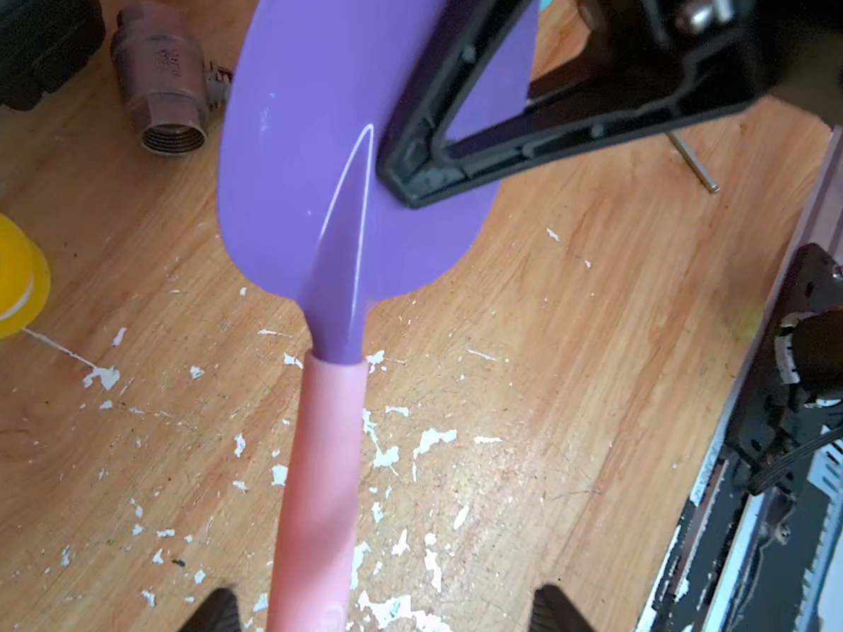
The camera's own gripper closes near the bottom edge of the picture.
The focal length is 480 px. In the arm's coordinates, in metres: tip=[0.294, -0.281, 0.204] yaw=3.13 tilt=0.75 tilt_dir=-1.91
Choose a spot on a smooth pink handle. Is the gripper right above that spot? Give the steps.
Smooth pink handle: pixel (319, 511)
Spot straight below the gripper: (349, 577)
Gap right in the image ≈ -0.008 m
Gap up in the image ≈ 0.016 m
Image right, in the arm's axes = (cos(yaw), sin(yaw)) = (cos(3.13), sin(3.13)) = (-1.000, 0.012)
Image up, in the arm's axes = (-sin(yaw), cos(yaw)) = (-0.012, -1.000)
Move = gap right × image right + gap up × image up = -0.008 × (-1.000, 0.012) + 0.016 × (-0.012, -1.000) = (0.008, -0.016) m
New position = tip + move = (0.294, -0.281) + (0.008, -0.016) = (0.302, -0.297) m
Distance to move = √(0.008² + (-0.016)²) = 0.018 m
Lined up (within 0.02 m)? 0.018 < 0.02, so yes
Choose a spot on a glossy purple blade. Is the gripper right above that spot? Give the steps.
Glossy purple blade: pixel (324, 240)
Spot straight below the gripper: (349, 577)
Gap right in the image ≈ -0.012 m
Gap up in the image ≈ 0.075 m
Image right, in the arm's axes = (cos(yaw), sin(yaw)) = (cos(3.13), sin(3.13)) = (-1.000, 0.012)
Image up, in the arm's axes = (-sin(yaw), cos(yaw)) = (-0.012, -1.000)
Move = gap right × image right + gap up × image up = -0.012 × (-1.000, 0.012) + 0.075 × (-0.012, -1.000) = (0.011, -0.075) m
New position = tip + move = (0.294, -0.281) + (0.011, -0.075) = (0.305, -0.356) m
Distance to move = √(0.011² + (-0.075)²) = 0.076 m
Lined up (within 0.02 m)? 0.076 ≥ 0.02, so no
